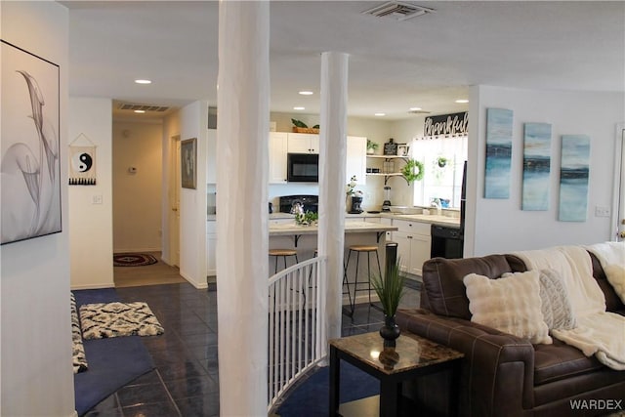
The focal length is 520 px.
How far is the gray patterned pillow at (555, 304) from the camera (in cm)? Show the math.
Endpoints: (544, 269), (562, 329)
Actual size ≈ 41.2 cm
Size in pixels = √((562 - 544)² + (329 - 269)²) = 63 px
Distance from the camera = focal length × actual size / size in pixels = 520 × 41.2 / 63 = 340.1 cm
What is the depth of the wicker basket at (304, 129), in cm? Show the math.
Endpoints: (292, 129), (319, 131)
Actual size ≈ 40.9 cm
Size in pixels = √((319 - 292)² + (131 - 129)²) = 27 px
Distance from the camera = focal length × actual size / size in pixels = 520 × 40.9 / 27 = 787.7 cm
